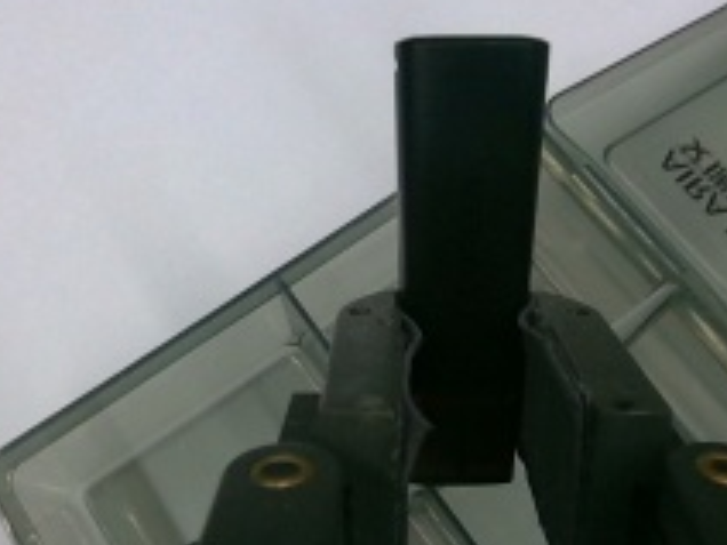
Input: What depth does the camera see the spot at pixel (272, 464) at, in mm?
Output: 70 millimeters
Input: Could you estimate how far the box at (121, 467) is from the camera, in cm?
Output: 17.3 centimeters
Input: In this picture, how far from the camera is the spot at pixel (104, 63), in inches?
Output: 8.7 inches
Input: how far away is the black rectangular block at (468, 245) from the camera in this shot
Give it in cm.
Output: 7.9 centimeters
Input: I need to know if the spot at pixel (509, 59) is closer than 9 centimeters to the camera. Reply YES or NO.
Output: YES
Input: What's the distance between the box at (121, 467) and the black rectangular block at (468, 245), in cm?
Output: 12.6 centimeters
